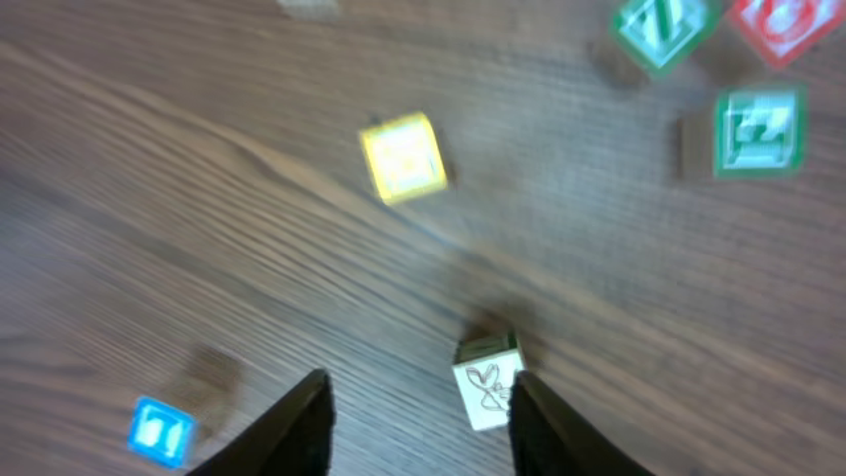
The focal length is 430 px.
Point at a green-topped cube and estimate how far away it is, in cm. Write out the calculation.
Pixel: (744, 136)
Endpoints: (744, 89), (744, 177)
Span in pixels = 177 - 89 = 88 px
Actual span ≈ 3.3 cm
Depth = focal length × actual span / span in pixels = 430 × 3.3 / 88 = 16.1 cm
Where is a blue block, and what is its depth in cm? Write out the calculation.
Pixel: (163, 423)
Endpoints: (132, 421), (191, 446)
Span in pixels = √((191 - 132)² + (446 - 421)²) = 64 px
Actual span ≈ 3.3 cm
Depth = focal length × actual span / span in pixels = 430 × 3.3 / 64 = 22.2 cm
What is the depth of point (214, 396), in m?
0.238
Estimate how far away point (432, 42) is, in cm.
20.9
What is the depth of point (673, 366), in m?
0.200
